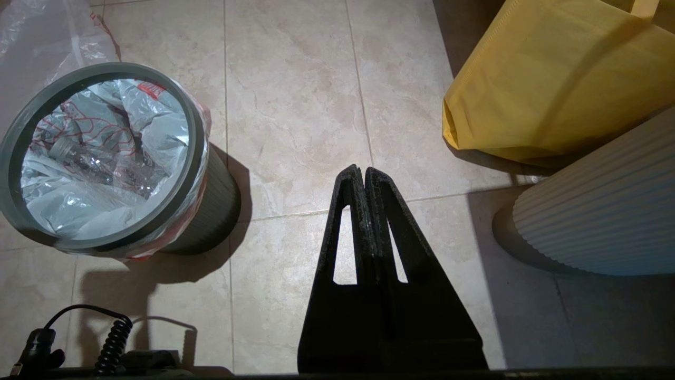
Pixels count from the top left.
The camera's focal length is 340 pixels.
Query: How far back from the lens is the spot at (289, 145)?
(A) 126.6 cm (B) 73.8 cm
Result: B
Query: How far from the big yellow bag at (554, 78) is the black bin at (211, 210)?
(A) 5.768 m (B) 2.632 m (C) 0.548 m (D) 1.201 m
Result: C
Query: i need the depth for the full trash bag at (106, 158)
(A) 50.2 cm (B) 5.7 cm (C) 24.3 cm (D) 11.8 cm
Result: A
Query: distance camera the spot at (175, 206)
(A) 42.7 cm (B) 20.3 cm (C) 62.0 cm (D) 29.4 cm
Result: A
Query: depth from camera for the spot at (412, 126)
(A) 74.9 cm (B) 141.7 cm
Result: A
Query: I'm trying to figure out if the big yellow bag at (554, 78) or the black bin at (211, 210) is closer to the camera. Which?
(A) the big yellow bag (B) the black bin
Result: A
